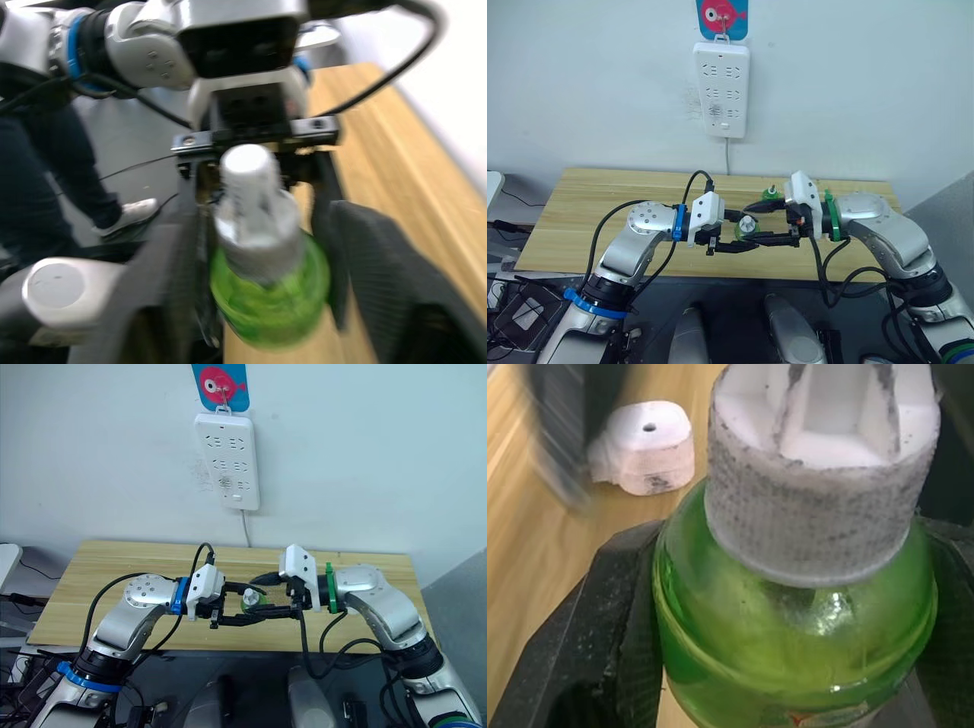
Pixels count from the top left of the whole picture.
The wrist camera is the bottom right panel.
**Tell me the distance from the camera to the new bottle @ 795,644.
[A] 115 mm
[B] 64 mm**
B

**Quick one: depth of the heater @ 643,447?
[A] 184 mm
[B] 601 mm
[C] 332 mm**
C

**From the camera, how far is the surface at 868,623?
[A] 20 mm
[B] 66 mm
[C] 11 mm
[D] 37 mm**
B

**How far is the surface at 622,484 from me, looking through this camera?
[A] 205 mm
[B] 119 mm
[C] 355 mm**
C

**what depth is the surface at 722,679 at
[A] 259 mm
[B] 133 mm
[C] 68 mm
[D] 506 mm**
C

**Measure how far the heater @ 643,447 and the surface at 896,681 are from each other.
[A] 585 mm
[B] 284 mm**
B

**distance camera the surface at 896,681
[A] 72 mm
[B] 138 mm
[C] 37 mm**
A

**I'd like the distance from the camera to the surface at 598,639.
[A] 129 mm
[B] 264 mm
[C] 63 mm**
C

